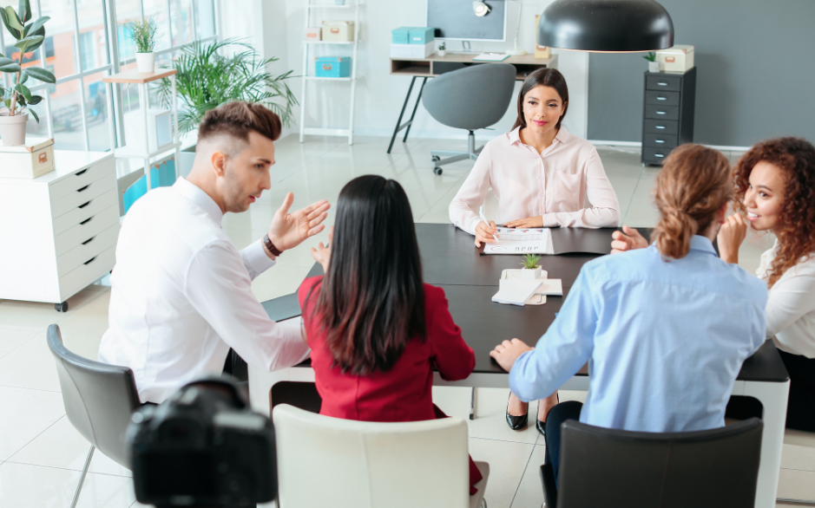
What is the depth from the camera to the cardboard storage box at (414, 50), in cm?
665.6
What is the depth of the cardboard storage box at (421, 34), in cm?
664.5
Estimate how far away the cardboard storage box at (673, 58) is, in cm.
617.2
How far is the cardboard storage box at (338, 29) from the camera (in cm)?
710.9
